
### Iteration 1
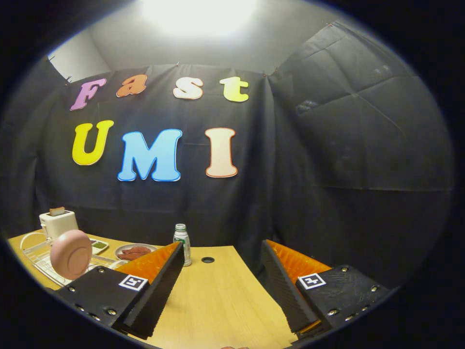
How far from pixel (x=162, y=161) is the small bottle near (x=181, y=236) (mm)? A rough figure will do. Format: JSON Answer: {"result_mm": 442}
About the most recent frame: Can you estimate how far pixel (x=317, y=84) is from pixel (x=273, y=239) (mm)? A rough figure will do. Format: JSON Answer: {"result_mm": 922}

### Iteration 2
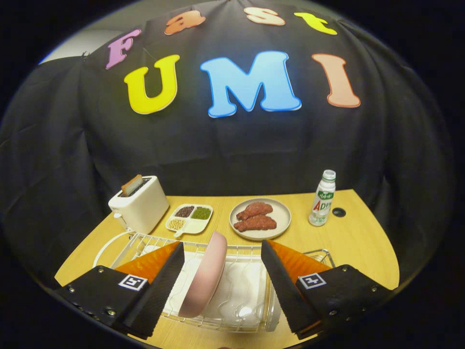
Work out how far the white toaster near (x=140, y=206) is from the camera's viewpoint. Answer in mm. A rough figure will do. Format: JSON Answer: {"result_mm": 447}
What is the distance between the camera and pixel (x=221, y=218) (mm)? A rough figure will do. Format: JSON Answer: {"result_mm": 533}
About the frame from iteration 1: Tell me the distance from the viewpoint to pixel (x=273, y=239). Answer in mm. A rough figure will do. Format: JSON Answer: {"result_mm": 773}

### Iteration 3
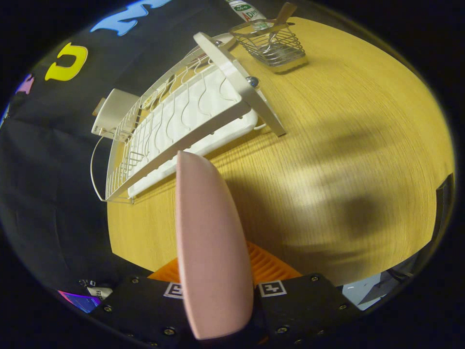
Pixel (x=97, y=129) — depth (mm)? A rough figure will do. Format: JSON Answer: {"result_mm": 372}
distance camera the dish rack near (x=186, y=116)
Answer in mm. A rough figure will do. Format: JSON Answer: {"result_mm": 287}
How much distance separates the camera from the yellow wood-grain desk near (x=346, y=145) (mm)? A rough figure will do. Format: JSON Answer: {"result_mm": 123}
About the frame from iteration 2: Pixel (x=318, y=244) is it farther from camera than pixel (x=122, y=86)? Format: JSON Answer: {"result": false}

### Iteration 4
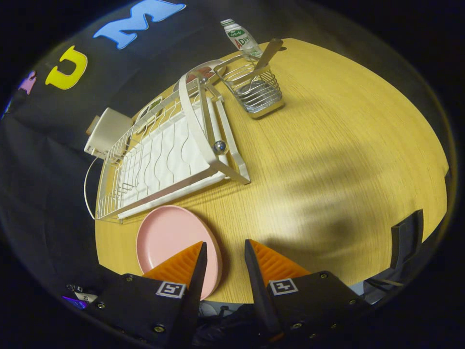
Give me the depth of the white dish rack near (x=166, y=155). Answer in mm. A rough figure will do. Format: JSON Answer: {"result_mm": 336}
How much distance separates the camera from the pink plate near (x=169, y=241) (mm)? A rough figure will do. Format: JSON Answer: {"result_mm": 229}
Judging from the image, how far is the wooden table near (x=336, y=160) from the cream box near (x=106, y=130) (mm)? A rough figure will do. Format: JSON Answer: {"result_mm": 658}
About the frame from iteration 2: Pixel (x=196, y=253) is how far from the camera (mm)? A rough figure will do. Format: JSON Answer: {"result_mm": 377}
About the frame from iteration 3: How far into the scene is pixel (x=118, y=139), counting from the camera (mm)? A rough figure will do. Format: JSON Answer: {"result_mm": 353}

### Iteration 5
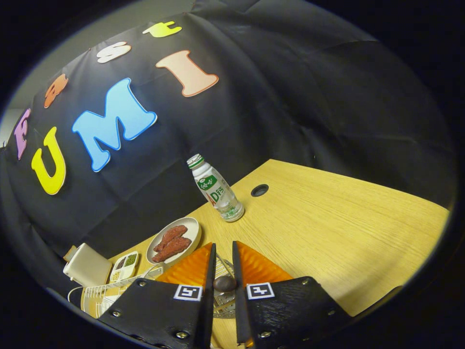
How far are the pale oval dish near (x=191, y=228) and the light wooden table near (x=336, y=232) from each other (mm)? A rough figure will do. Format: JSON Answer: {"result_mm": 366}
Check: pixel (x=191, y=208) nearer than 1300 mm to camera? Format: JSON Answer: {"result": true}
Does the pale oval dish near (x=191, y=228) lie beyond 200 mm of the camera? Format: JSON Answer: {"result": true}
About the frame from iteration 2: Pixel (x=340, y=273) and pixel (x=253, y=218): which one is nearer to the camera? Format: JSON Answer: {"result": "pixel (x=340, y=273)"}
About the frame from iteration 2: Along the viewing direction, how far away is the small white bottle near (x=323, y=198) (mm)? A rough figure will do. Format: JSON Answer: {"result_mm": 373}
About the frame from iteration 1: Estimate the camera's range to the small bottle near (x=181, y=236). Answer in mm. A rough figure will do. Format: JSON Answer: {"result_mm": 476}
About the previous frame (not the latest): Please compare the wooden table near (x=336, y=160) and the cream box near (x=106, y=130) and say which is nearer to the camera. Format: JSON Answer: {"result": "wooden table"}
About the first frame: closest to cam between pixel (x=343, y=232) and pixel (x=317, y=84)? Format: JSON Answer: {"result": "pixel (x=343, y=232)"}
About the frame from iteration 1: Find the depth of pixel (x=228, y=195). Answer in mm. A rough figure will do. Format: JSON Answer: {"result_mm": 794}
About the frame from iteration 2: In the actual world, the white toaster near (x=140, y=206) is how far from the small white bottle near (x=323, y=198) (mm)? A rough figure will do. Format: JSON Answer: {"result_mm": 549}
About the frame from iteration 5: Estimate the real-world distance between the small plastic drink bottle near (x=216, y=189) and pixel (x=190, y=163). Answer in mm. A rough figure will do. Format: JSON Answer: {"result_mm": 82}
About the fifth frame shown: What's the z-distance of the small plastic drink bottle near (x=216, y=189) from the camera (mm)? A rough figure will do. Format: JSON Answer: {"result_mm": 323}
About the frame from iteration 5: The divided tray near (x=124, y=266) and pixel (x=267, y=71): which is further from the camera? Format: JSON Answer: {"result": "pixel (x=267, y=71)"}
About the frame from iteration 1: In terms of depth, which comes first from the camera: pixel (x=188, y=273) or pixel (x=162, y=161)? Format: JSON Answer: {"result": "pixel (x=188, y=273)"}
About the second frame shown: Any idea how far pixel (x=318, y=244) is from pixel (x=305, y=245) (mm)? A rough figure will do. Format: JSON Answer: {"result_mm": 41}
